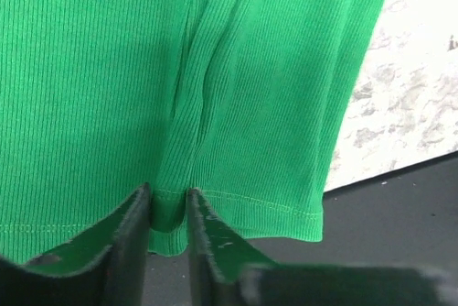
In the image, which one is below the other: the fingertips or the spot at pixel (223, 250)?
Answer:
the spot at pixel (223, 250)
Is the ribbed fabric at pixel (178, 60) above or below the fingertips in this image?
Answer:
above
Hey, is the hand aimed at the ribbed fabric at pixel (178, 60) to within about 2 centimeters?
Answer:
no
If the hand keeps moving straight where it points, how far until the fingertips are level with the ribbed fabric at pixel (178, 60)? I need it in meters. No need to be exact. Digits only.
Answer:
0.04
